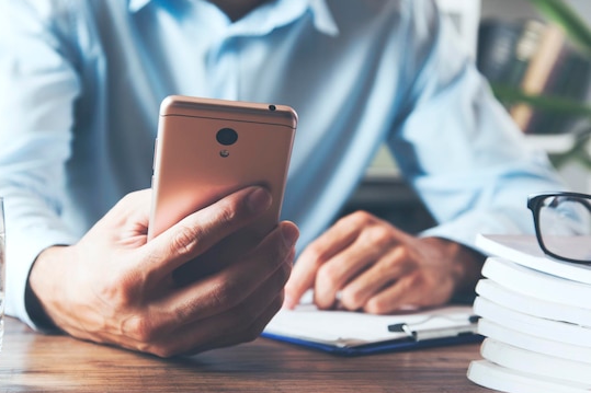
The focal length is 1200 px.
Input: farther from camera: the gold smartphone than the clipboard at (x=372, y=328)? Write 1 for yes and 0 for no.
Output: 0
Input: quick check: point (x=213, y=187) or point (x=507, y=146) closer to cam?
Output: Point (x=213, y=187).
Input: The blue clipboard at (x=381, y=346) is how far from the camera?
Output: Looks like 79.3cm.
Input: please estimate depth for point (x=112, y=226)
Output: Maybe 77.0cm.
Input: Depth to point (x=252, y=166), please.
Output: Looks like 70.8cm.
Input: what is distance between the gold smartphone at (x=218, y=157) and the blue clipboard at (x=381, y=346)
Output: It's about 18.5cm.
Input: What distance is there between the clipboard at (x=372, y=328) and point (x=252, y=166)?
Output: Approximately 18.4cm.
